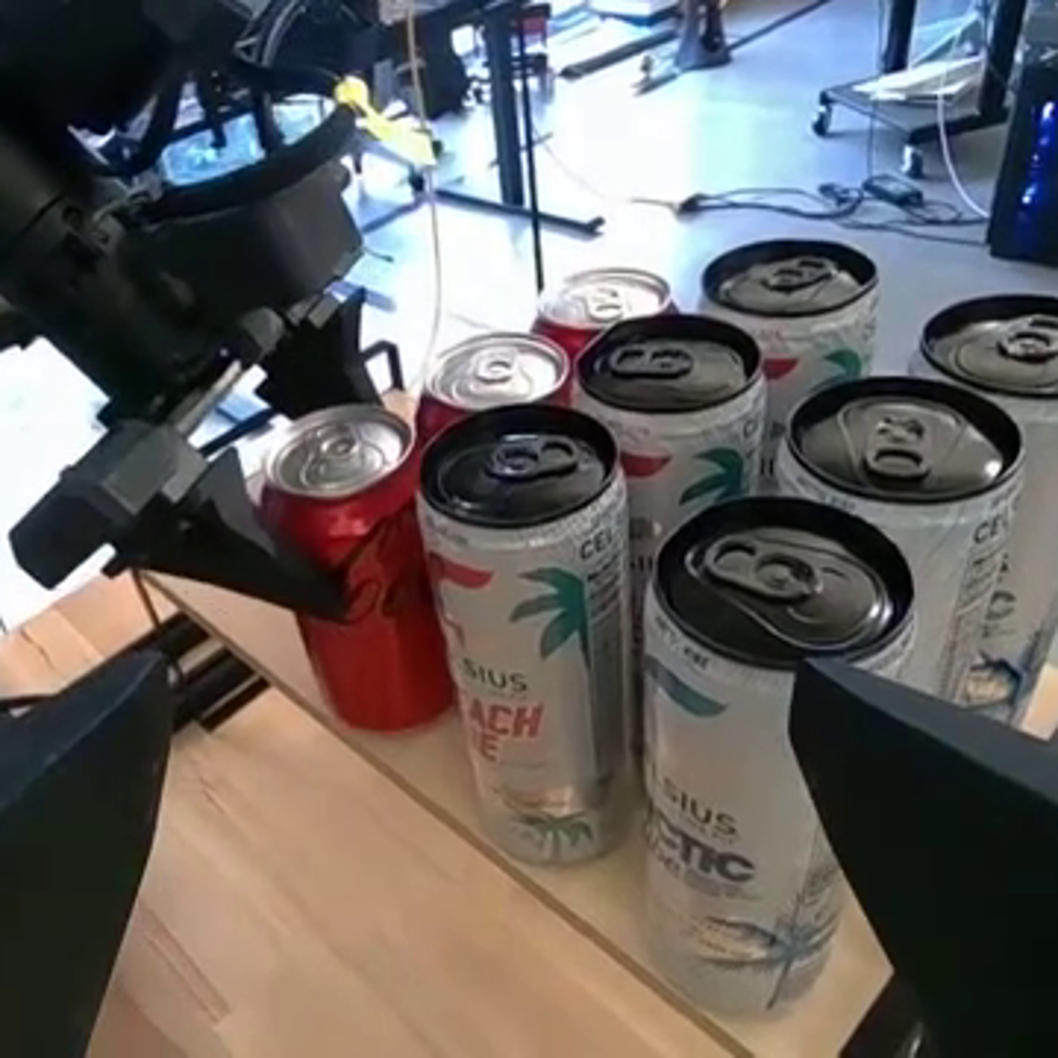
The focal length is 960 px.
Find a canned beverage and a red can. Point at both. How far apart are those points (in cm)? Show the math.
Canned beverage: at (524, 483), depth ~ 25.1 cm
Red can: at (342, 468), depth ~ 33.0 cm
Offset across the image ~ 5.5 cm
Depth offset = 33.0 - 25.1 = 7.9 cm
Distance = sqrt(offset across the image**2 + depth offset**2) = sqrt(5.5**2 + 7.9**2) = 9.6 cm
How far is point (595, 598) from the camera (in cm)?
25.4
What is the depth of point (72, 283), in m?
0.293
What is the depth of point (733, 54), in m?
4.394
